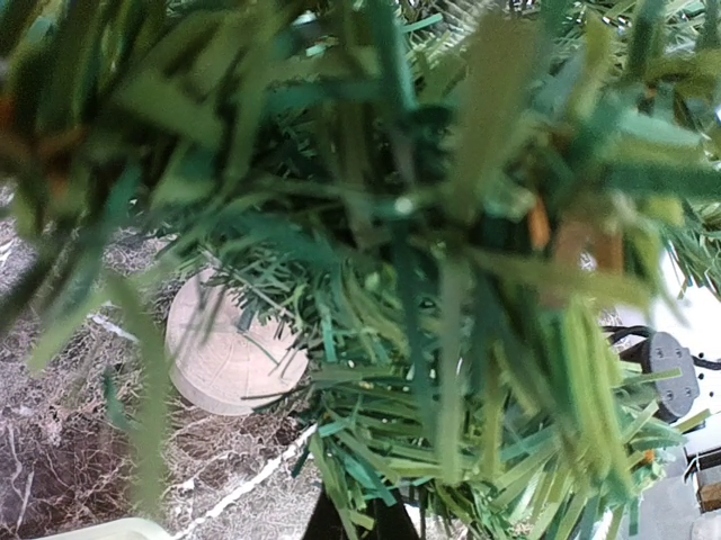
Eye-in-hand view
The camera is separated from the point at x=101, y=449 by 0.194 metres.
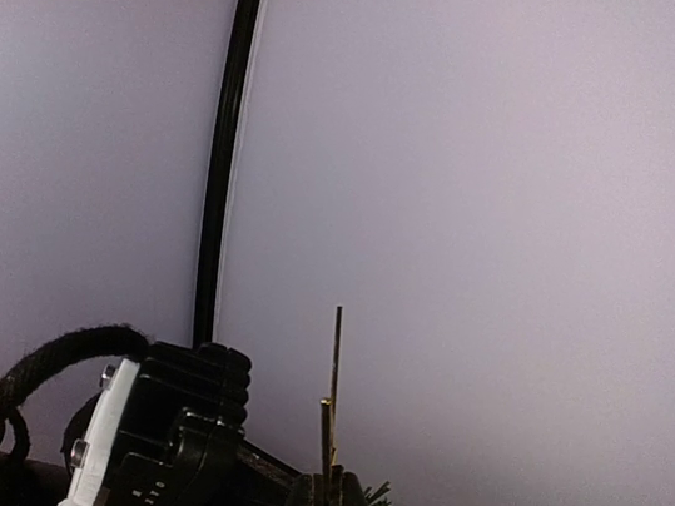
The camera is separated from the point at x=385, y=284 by 0.648 metres.
